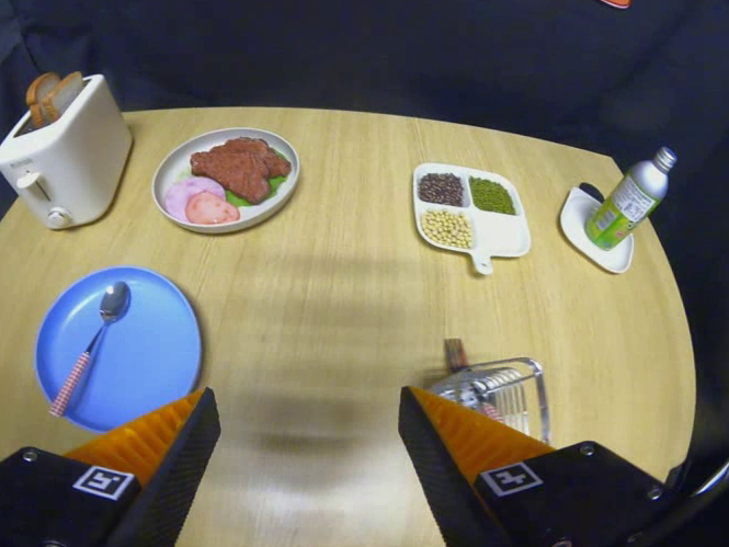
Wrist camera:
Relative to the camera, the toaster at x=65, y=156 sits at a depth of 28 cm.
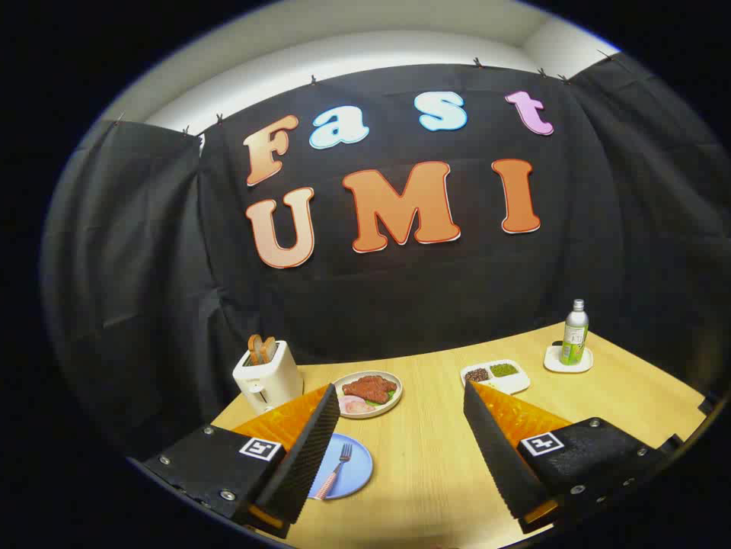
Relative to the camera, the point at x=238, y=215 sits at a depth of 89 cm.
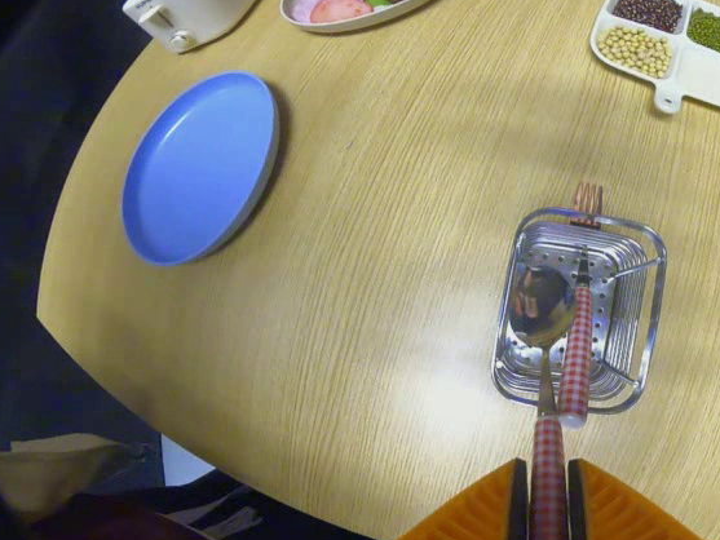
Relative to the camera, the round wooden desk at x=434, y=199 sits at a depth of 30 cm.
